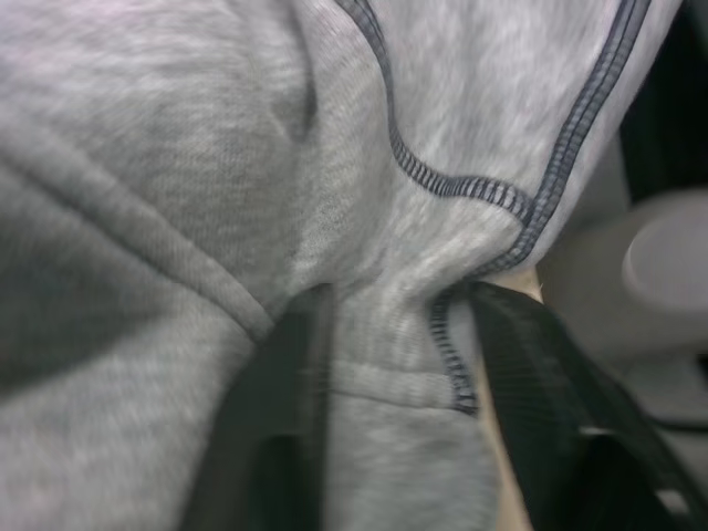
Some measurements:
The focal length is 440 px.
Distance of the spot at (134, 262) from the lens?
Somewhere near 0.07 meters.
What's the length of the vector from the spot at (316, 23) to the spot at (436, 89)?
Just about 0.03 meters.
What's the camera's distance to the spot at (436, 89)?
Looks like 0.11 meters.
